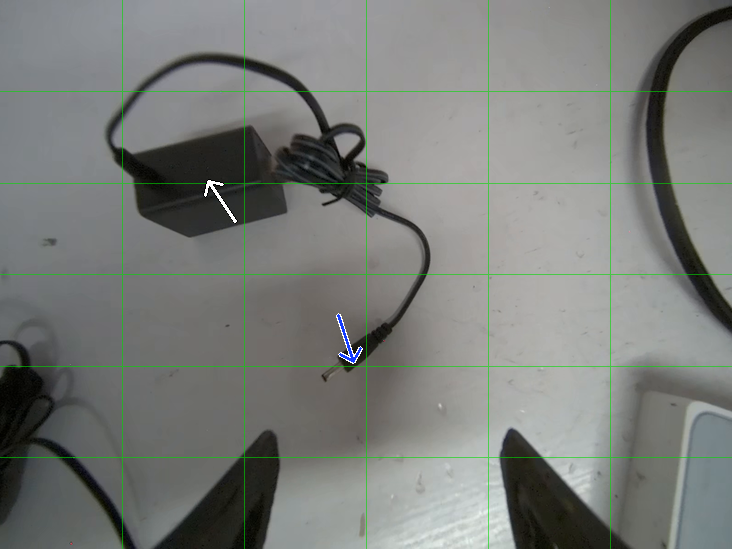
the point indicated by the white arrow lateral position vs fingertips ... 70 mm to the left.
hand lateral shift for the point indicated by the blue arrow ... 13 mm to the left.
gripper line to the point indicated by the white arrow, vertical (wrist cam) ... 61 mm up.
